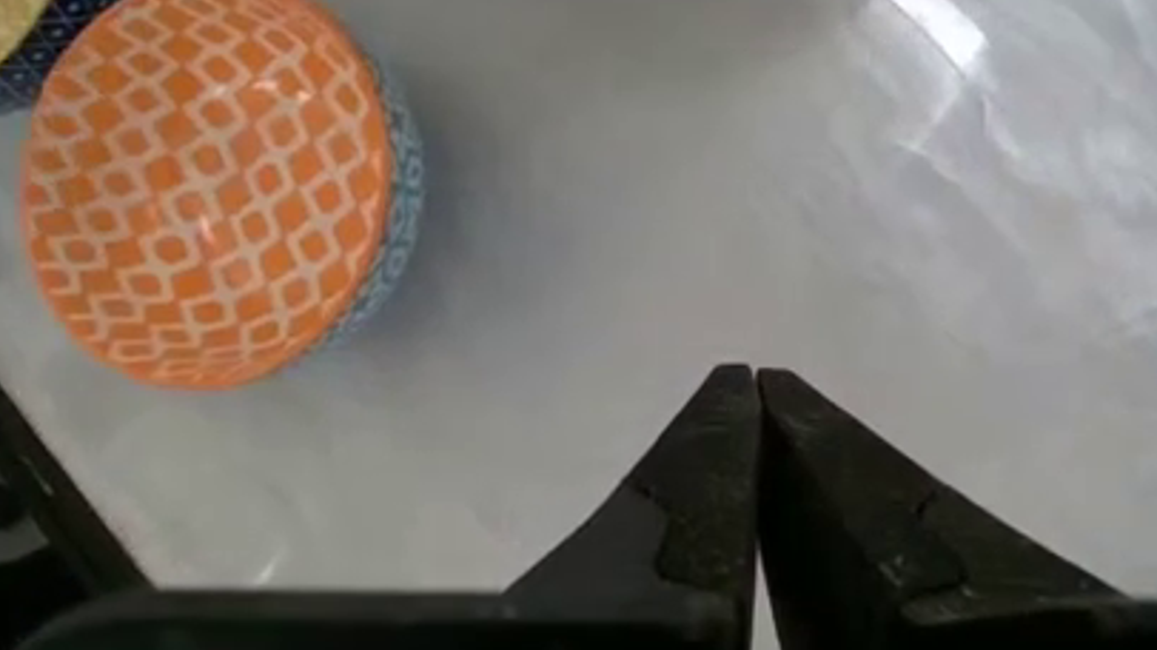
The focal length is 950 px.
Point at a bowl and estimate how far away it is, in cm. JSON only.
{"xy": [223, 161], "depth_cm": 31.2}
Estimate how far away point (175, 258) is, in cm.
30.4
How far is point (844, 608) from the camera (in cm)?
6.8
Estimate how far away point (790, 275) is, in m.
0.28
